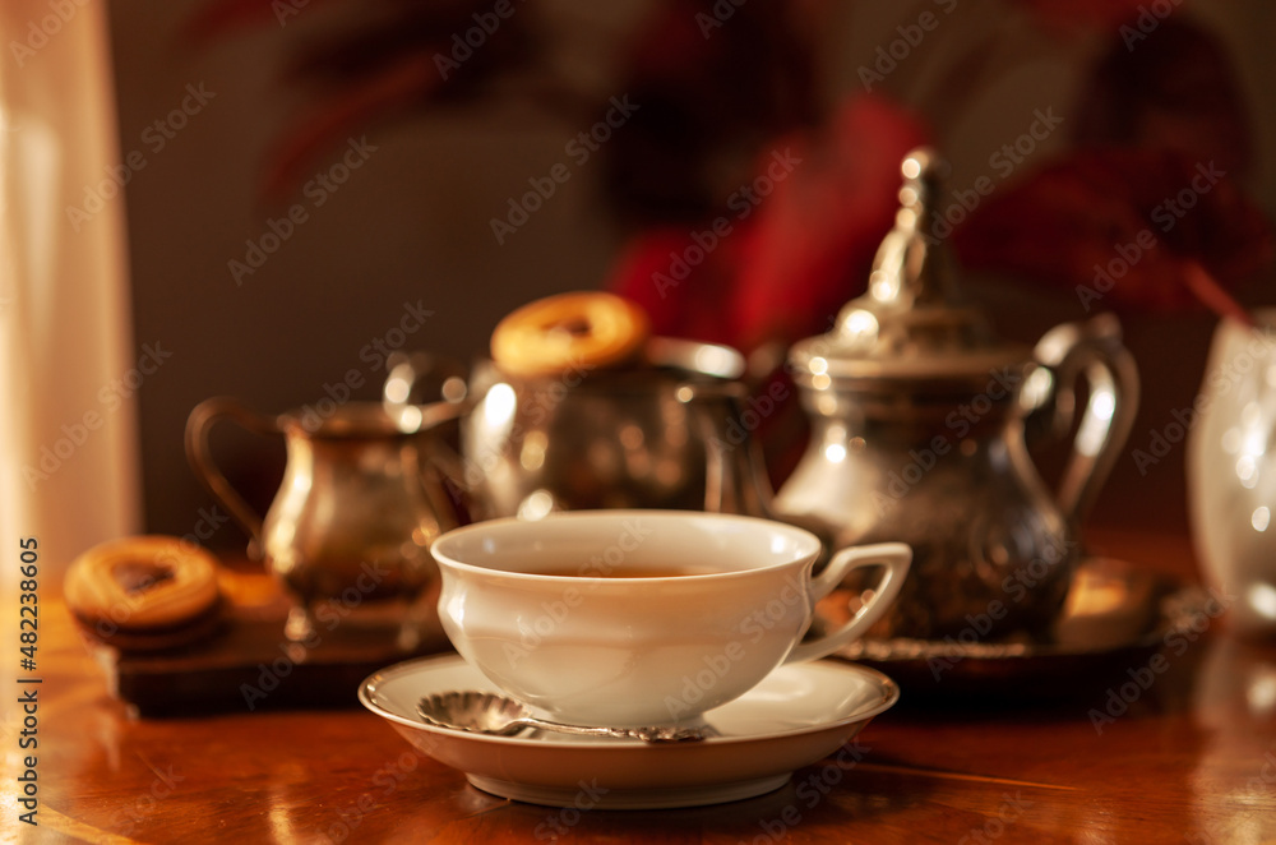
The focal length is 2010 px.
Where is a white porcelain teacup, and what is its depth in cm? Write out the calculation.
Position in the image: (642, 606)
Opposite edges: (439, 614), (895, 595)
Size in pixels = sqrt((895 - 439)^2 + (614 - 595)^2) = 456 px
Real size ≈ 12.6 cm
Depth = focal length * real size / size in pixels = 2010 * 12.6 / 456 = 55.5 cm
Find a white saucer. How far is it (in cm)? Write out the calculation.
Position in the image: (638, 766)
Opposite edges: (374, 712), (898, 697)
Size in pixels = sqrt((898 - 374)^2 + (712 - 697)^2) = 524 px
Real size ≈ 14.3 cm
Depth = focal length * real size / size in pixels = 2010 * 14.3 / 524 = 54.9 cm
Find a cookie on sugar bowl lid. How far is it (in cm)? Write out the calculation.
Position in the image: (569, 335)
Opposite edges: (491, 346), (648, 322)
Size in pixels = sqrt((648 - 491)^2 + (346 - 322)^2) = 159 px
Real size ≈ 6.6 cm
Depth = focal length * real size / size in pixels = 2010 * 6.6 / 159 = 83.4 cm
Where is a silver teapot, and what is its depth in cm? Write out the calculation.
Position in the image: (955, 437)
Opposite edges: (905, 161), (1004, 636)
Size in pixels = sqrt((1004 - 905)^2 + (636 - 161)^2) = 485 px
Real size ≈ 15.9 cm
Depth = focal length * real size / size in pixels = 2010 * 15.9 / 485 = 65.9 cm
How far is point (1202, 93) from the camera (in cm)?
109.3
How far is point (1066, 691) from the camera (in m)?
0.638
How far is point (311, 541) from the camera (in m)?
0.696
